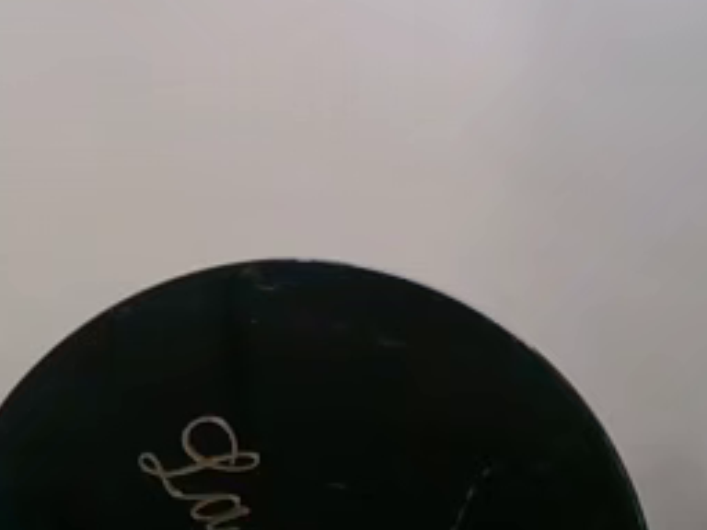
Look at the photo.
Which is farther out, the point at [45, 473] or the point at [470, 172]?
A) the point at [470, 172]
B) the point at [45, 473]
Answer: A
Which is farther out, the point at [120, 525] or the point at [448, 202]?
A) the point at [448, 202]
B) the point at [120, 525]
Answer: A
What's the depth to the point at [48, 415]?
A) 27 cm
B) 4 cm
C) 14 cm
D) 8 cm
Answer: D
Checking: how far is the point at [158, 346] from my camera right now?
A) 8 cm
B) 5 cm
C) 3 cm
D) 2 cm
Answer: A
